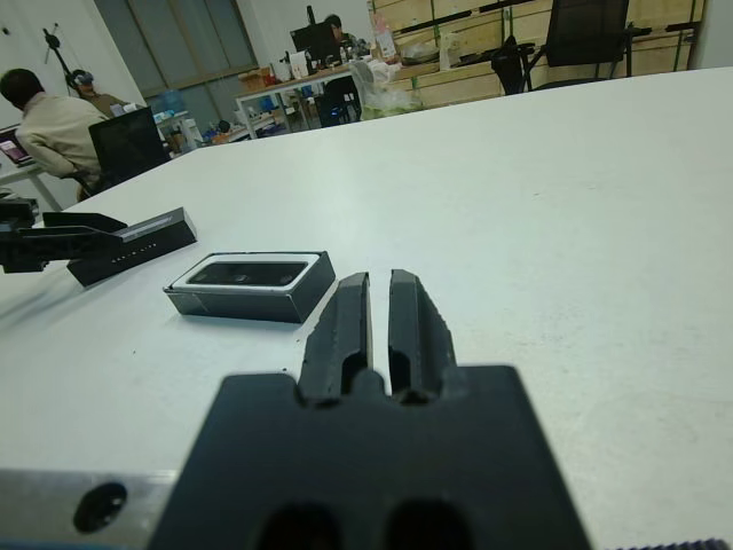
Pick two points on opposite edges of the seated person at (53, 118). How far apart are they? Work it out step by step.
Actual size ≈ 38.8 cm
Edges: (33, 158), (66, 96)
Apparent size = √((66 − 33)² + (158 − 96)²) = 70 px
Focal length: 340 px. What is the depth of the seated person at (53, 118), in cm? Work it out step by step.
Depth = focal length × actual size ÷ apparent size = 340 × 38.8 ÷ 70 = 188.5 cm
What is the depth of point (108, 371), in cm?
20.8
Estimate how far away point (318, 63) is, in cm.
350.2
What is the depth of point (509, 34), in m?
2.240
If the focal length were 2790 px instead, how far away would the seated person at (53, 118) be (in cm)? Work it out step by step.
Depth = focal length × actual size ÷ apparent size = 2790 × 38.8 ÷ 70 = 1546.5 cm
